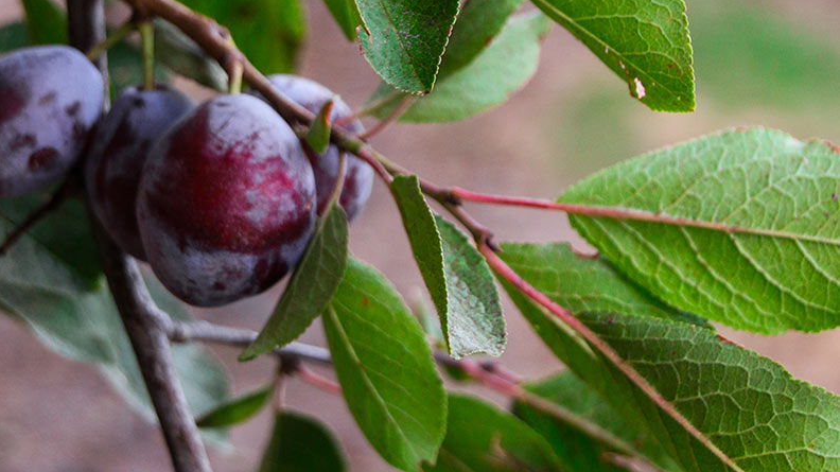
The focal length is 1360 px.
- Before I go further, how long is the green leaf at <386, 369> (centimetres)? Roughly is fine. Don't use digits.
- five centimetres
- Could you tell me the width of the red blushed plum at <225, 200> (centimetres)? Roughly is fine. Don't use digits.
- four centimetres
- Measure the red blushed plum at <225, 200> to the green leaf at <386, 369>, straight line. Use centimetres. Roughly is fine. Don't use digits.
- six centimetres
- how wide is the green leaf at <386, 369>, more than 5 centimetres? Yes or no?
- no
